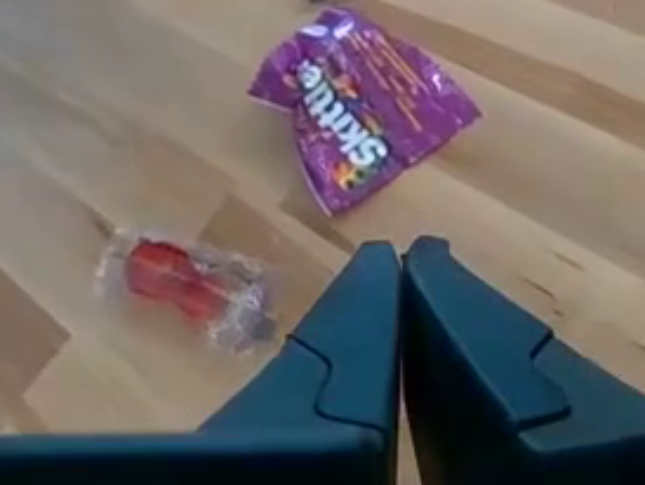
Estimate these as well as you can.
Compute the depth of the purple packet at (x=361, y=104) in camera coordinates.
31 centimetres
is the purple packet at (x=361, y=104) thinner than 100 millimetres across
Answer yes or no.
yes
